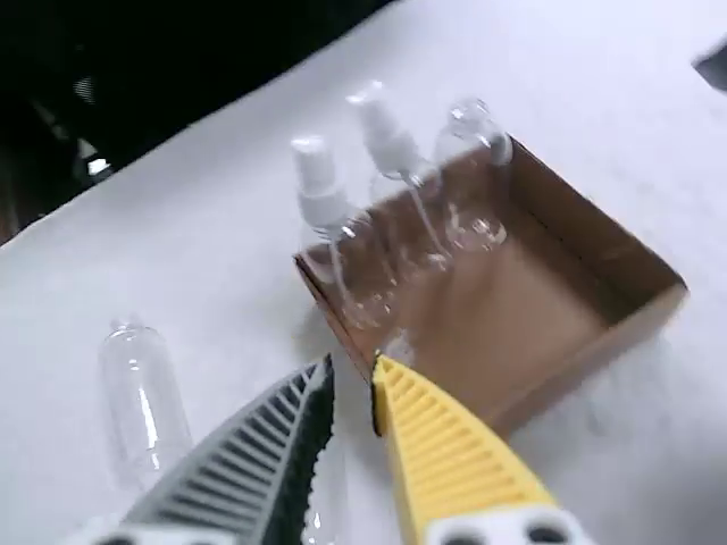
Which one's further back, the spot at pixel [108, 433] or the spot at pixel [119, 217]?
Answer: spot at pixel [119, 217]
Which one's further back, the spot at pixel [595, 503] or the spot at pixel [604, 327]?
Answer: spot at pixel [604, 327]
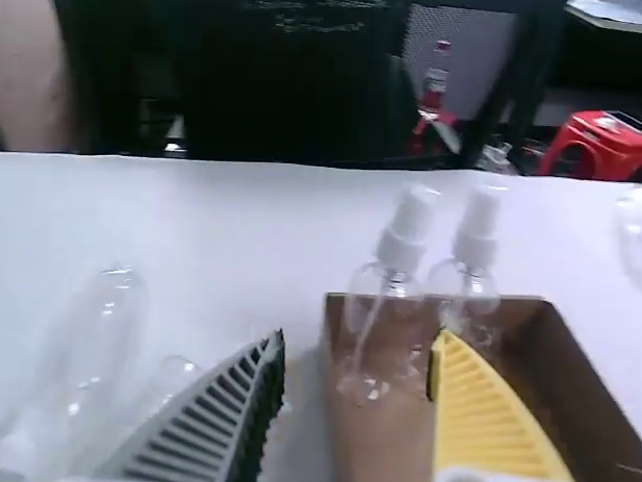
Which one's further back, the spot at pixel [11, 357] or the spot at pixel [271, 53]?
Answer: spot at pixel [271, 53]
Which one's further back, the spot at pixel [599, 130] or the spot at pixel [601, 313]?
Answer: spot at pixel [599, 130]
